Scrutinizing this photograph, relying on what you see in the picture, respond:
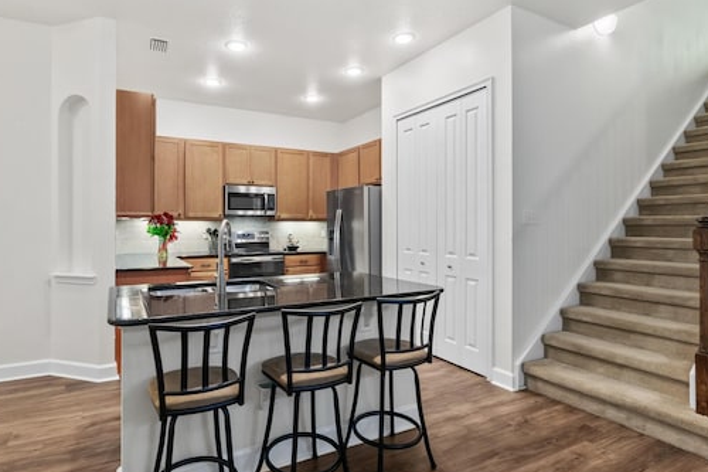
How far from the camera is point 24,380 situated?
10.3ft

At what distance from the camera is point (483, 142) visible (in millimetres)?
3419

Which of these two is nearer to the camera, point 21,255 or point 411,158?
point 21,255

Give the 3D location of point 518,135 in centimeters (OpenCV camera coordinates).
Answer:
(125, -77, 328)

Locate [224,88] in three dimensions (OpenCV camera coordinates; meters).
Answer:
(-1.59, -1.80, 4.91)

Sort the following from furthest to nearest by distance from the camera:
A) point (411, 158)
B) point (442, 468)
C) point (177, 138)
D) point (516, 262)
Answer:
point (177, 138) > point (411, 158) > point (516, 262) > point (442, 468)

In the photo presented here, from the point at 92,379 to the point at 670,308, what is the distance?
14.6 ft

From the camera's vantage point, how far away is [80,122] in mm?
3322

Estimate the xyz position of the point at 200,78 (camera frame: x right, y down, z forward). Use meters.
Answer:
(-1.76, -1.79, 4.56)

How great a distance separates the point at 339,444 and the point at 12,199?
3.21 m

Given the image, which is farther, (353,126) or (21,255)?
(353,126)

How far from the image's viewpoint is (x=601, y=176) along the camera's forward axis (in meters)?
3.90

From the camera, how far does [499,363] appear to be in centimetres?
339

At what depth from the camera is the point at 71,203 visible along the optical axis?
3.33 metres

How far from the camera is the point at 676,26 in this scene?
4459 mm

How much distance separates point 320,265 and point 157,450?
13.7ft

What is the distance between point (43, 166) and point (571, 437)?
4314 mm

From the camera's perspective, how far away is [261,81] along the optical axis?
469 cm

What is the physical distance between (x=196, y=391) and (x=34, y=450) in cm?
142

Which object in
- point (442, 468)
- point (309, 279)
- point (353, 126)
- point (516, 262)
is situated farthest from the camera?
point (353, 126)

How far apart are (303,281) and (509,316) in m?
1.65

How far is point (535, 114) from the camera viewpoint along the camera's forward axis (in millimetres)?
3390

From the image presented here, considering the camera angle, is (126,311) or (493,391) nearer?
(126,311)
